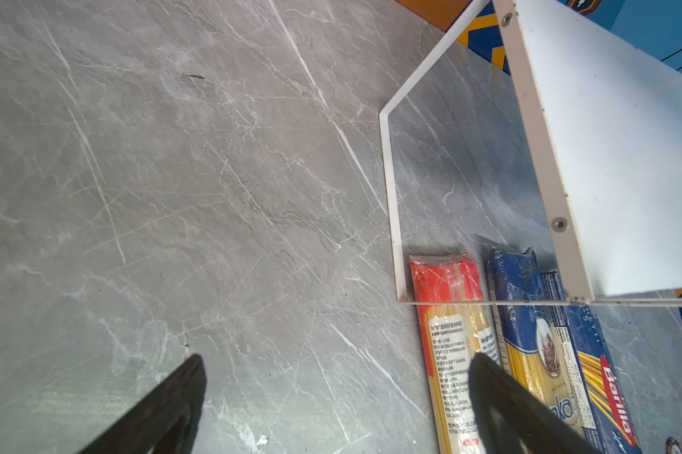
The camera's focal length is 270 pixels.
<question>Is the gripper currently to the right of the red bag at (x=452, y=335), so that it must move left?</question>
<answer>No.</answer>
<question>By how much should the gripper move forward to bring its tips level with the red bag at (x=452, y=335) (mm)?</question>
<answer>117 millimeters.</answer>
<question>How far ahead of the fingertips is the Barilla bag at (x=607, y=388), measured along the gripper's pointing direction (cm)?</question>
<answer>12.6 centimeters.</answer>
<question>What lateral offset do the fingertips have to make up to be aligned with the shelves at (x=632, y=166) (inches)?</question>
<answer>7.7 inches to the right.</answer>
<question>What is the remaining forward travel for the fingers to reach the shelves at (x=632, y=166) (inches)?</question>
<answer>4.5 inches.</answer>
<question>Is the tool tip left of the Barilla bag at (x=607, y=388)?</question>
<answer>Yes.</answer>
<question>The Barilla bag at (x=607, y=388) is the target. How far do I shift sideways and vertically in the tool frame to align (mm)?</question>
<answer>299 millimeters to the right; 211 millimeters down.</answer>
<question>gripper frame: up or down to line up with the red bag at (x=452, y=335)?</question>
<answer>Down.</answer>
